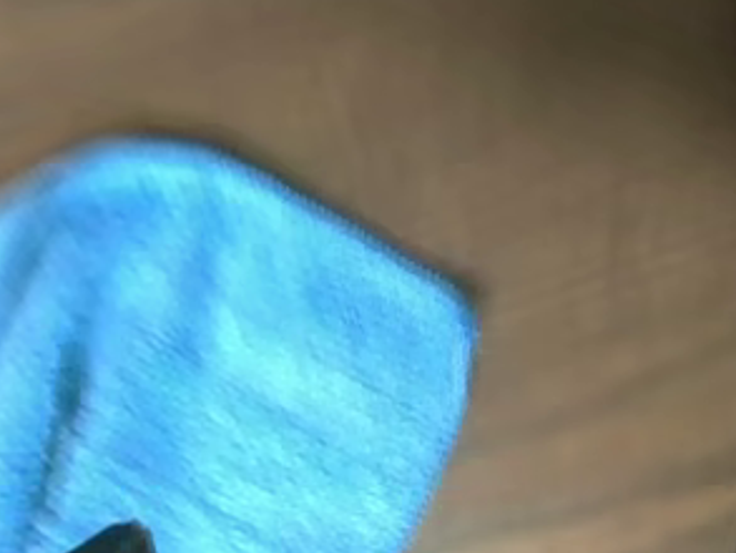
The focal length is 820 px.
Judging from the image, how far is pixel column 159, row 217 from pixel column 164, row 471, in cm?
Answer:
Approximately 8.5 cm
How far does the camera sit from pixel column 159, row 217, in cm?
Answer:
Approximately 28.3 cm
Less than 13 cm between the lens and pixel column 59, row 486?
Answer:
No
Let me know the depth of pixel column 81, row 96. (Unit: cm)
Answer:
Approximately 29.3 cm
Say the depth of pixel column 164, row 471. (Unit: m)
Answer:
Approximately 0.272 m
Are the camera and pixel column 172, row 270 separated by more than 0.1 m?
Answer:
Yes
